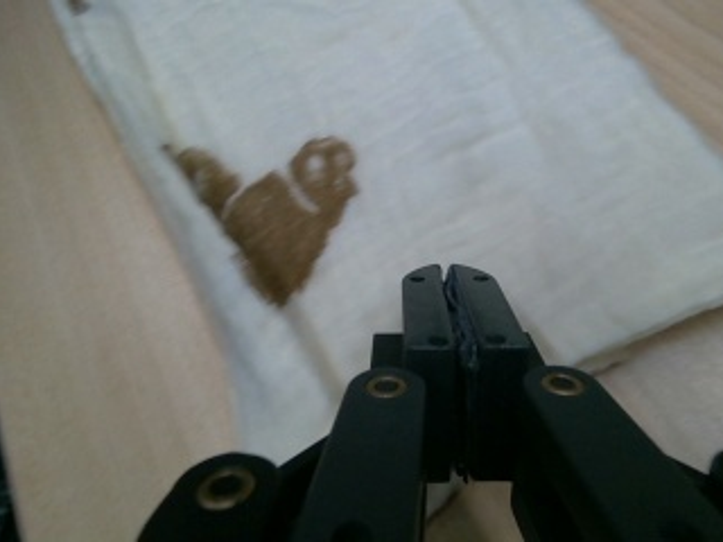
Checking: how far is the spot at column 184, row 455 from my camera right now?
[A] 20.5 cm [B] 11.8 cm
[B] 11.8 cm
What's the length of the vector from the spot at column 626, row 145 to the spot at column 181, row 283?
[A] 12.5 cm [B] 23.6 cm [C] 44.8 cm [D] 6.6 cm
[A] 12.5 cm
which of the spot at column 247, row 448 and the spot at column 351, row 206 does the camera see from farther away
[A] the spot at column 247, row 448 [B] the spot at column 351, row 206
[B] the spot at column 351, row 206
What's the z-distance of the spot at column 283, row 73 from the camera?
[A] 16.0 cm [B] 27.5 cm
[A] 16.0 cm
I need the actual distance from the spot at column 247, row 448 to the spot at column 184, row 455, not the on-screen one.
[A] 1.6 cm [B] 2.8 cm
[A] 1.6 cm
What's the depth to the spot at column 593, row 116?
[A] 22.2 cm [B] 64.7 cm [C] 37.9 cm [D] 13.0 cm
[D] 13.0 cm
